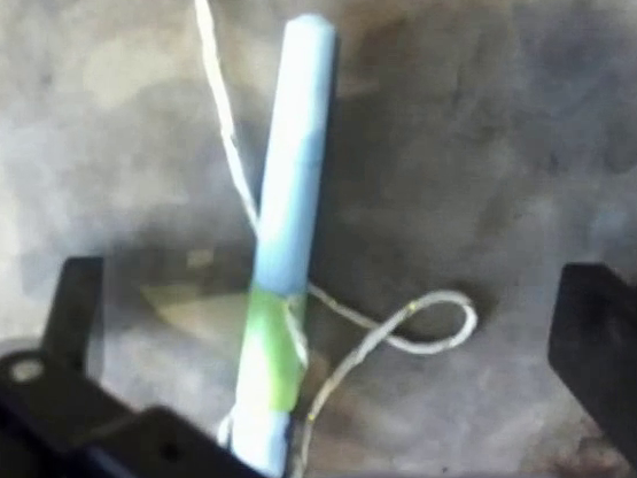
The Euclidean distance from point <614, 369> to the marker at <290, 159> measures 6.4 cm.
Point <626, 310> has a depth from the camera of 14.8 cm.
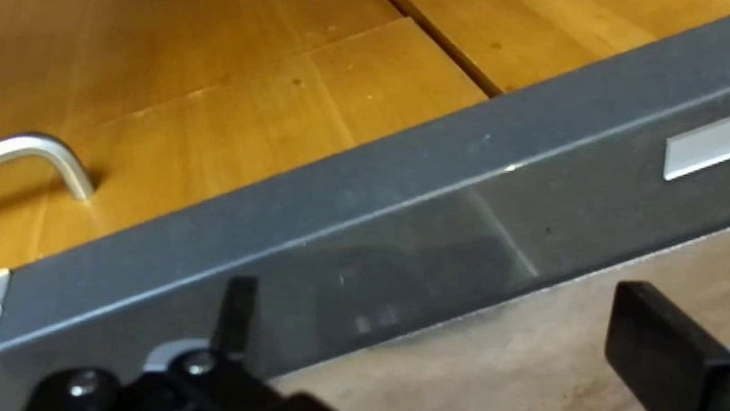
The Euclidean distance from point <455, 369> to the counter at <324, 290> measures 6.5 cm.
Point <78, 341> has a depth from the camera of 18.5 cm.
